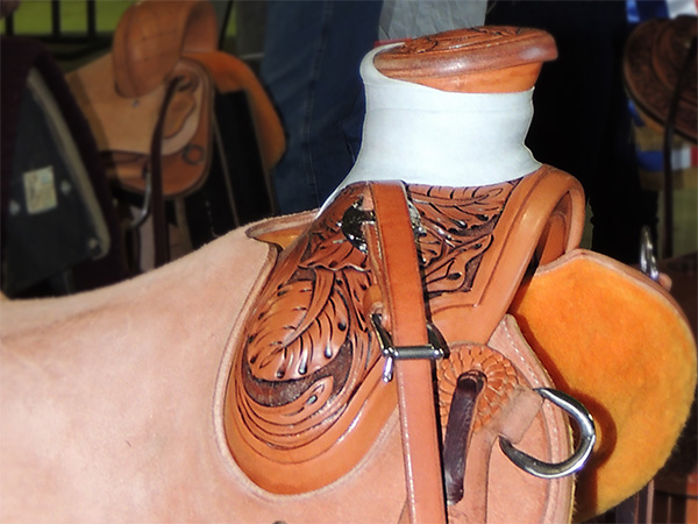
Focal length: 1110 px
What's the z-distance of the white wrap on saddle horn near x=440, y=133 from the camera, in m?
0.735
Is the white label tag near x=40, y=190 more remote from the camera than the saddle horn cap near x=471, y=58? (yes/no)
yes
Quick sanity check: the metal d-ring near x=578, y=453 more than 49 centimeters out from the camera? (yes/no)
yes
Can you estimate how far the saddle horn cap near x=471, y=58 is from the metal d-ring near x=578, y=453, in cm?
25.2
